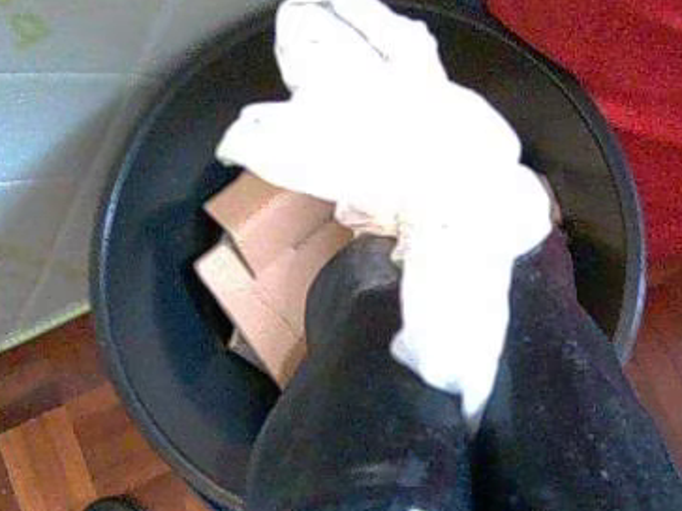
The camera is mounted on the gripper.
- Euclidean the black bin seen at (156,333)–pixel (555,40): 271 mm
- pixel (579,42) / pixel (615,252) distance: 104 mm
- distance camera to the black bin seen at (156,333): 447 mm
- depth at pixel (555,40): 357 mm
- closer: pixel (292,160) or pixel (579,42): Pixel (292,160)
